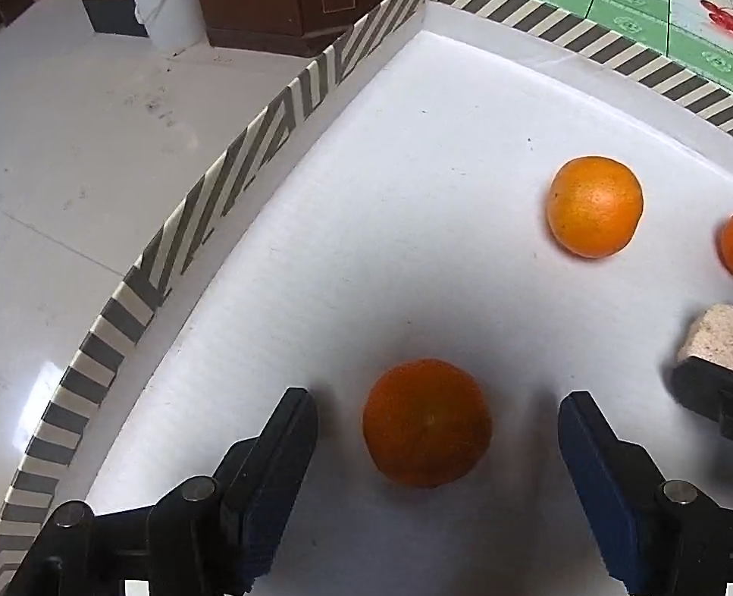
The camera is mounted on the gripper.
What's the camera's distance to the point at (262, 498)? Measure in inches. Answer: roughly 3.2 inches
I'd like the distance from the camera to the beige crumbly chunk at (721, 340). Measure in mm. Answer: roughly 118 millimetres
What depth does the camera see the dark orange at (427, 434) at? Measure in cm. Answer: roughly 10.3 centimetres
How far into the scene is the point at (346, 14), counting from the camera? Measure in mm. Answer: roughly 1307 millimetres
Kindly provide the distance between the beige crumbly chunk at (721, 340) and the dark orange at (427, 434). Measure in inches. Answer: roughly 4.0 inches
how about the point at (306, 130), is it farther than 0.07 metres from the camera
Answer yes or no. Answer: yes
